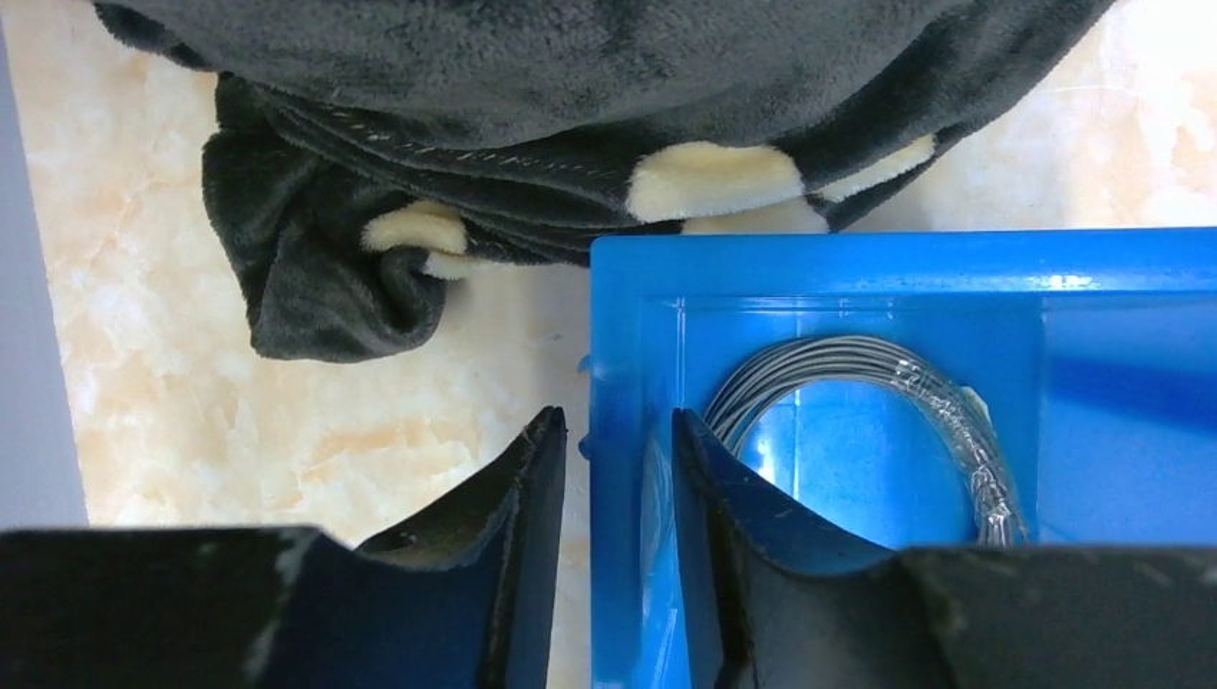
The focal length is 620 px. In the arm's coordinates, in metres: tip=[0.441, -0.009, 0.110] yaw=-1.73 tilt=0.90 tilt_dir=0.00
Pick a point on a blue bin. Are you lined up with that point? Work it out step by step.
Blue bin: pixel (1062, 319)
Spot straight below the gripper: (618, 424)
Error right in the picture ≈ 0.133 m
Error up in the picture ≈ 0.028 m
Picture right, in the arm's axes = (cos(yaw), sin(yaw)) = (cos(-1.73), sin(-1.73)) = (-0.159, -0.987)
Picture up, in the arm's axes = (-sin(yaw), cos(yaw)) = (0.987, -0.159)
Move = error right × picture right + error up × picture up = 0.133 × (-0.159, -0.987) + 0.028 × (0.987, -0.159) = (0.006, -0.136) m
Goal = tip + move = (0.441, -0.009) + (0.006, -0.136) = (0.447, -0.145) m
Length of the move = √(0.006² + (-0.136)²) = 0.136 m
Lined up (within 0.02 m)? 0.136 ≥ 0.02, so no
